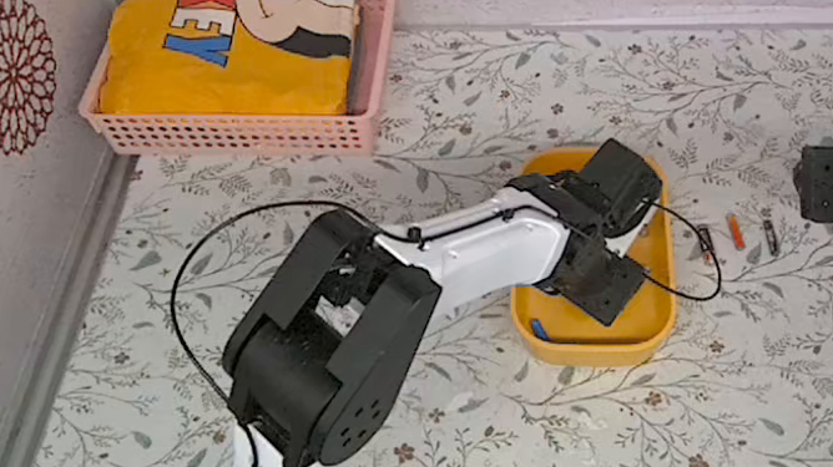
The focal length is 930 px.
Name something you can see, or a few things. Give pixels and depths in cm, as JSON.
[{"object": "yellow folded cartoon shirt", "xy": [288, 49], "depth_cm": 112.4}, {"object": "pink plastic basket", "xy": [191, 60], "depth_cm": 109.7}]
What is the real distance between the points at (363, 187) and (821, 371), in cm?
54.1
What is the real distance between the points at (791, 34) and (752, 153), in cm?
22.2
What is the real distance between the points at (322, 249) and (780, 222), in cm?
63.7
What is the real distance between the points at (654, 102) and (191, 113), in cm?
55.1
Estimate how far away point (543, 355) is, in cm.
94.1
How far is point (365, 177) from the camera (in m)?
1.095
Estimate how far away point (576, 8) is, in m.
1.263
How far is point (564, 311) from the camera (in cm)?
93.3
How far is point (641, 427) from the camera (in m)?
0.900
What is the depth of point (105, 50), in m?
1.111
